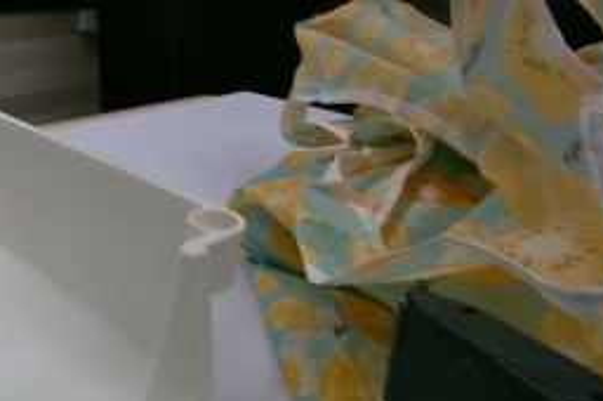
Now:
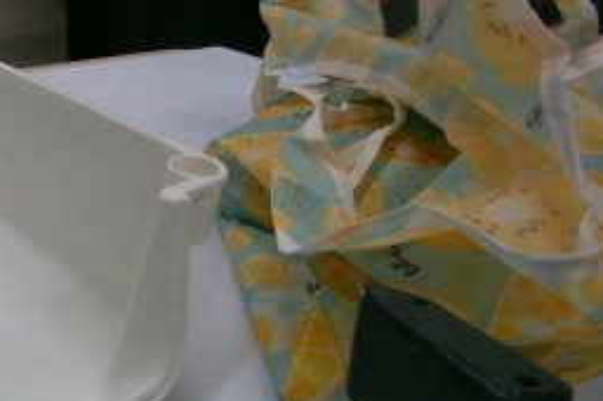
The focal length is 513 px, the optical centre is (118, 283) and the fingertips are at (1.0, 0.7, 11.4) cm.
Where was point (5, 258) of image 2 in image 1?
[39, 308]
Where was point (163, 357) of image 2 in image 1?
out of view
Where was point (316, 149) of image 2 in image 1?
[339, 191]
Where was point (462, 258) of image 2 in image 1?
[497, 292]
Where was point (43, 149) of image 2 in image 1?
[74, 205]
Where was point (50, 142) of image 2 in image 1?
[80, 199]
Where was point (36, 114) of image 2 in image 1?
[67, 173]
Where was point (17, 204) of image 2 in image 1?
[50, 256]
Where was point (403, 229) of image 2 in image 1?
[436, 265]
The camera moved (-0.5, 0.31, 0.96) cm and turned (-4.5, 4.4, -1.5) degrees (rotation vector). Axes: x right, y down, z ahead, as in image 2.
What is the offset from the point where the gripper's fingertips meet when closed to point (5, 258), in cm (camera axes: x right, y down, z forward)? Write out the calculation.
Match in image 1: (39, 308)
Lens distortion: small
Corrected for the turn = (39, 308) rotated by (4.5, -4.4, 1.5) degrees = (-2, 265)
Parallax in x = -2 − 5 = -7 px, too small to triangulate
Estimated depth ≈ 25.6 cm
Right of the camera = (x − centre x) × depth / focal length = (5 − 118) × 25.6 / 513 = -5.6 cm
Down from the camera = (y − centre y) × depth / focal length = (258 − 283) × 25.6 / 513 = -1.2 cm
From the fingertips = (right, down, depth) − fingertips = (-5.6, -1.2, 25.6) − (1.0, 0.7, 11.4) = (-6.6, -1.9, 14.2) cm
Would the fingertips close on that exact spot? no
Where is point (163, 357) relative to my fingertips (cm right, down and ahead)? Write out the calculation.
Match in image 1: out of view, so can't triangulate
Estimated depth ≈ 16.7 cm
Right of the camera = (x − centre x) × depth / focal length = (163 − 118) × 16.7 / 513 = 1.5 cm
Down from the camera = (y − centre y) × depth / focal length = (357 − 283) × 16.7 / 513 = 2.4 cm
From the fingertips = (right, down, depth) − fingertips = (1.5, 2.4, 16.7) − (1.0, 0.7, 11.4) = (0.5, 1.7, 5.3) cm
Would the fingertips close on that exact spot? no
